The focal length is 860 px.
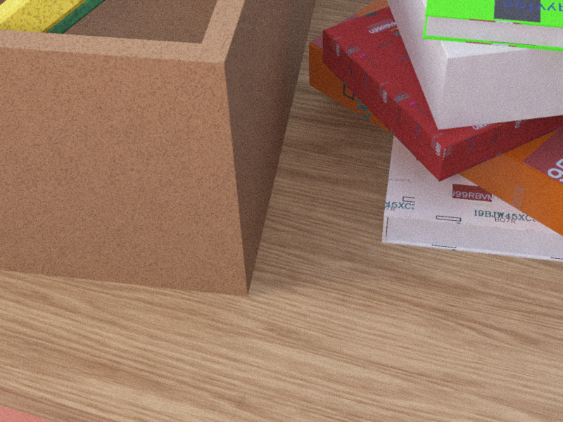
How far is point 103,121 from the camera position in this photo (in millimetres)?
417

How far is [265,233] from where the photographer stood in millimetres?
538

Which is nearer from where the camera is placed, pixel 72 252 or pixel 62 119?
pixel 62 119

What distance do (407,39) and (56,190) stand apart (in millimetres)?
222

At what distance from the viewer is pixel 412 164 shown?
0.540 meters

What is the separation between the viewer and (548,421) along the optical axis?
1.454ft

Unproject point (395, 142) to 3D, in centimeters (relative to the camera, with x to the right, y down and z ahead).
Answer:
(7.4, -4.4, 55.4)

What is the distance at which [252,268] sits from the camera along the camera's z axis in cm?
51.2

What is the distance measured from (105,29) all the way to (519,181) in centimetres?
36.0

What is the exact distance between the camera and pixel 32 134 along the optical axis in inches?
17.02

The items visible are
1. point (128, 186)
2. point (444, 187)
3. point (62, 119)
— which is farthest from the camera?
point (444, 187)

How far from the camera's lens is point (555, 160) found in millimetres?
487

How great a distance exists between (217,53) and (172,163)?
0.233 ft

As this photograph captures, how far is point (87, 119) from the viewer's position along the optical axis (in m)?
0.418

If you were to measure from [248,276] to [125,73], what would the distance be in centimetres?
15.7

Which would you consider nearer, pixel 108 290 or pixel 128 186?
pixel 128 186

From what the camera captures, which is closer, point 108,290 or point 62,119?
point 62,119

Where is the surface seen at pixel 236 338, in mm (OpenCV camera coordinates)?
(-26, 72, 485)

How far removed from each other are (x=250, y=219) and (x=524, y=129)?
163 mm

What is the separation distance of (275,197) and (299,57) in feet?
0.437

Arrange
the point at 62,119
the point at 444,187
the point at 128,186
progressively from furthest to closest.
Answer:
the point at 444,187, the point at 128,186, the point at 62,119

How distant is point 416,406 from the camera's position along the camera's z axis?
452mm

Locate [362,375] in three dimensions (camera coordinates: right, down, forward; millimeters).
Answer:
(44, 89, 466)
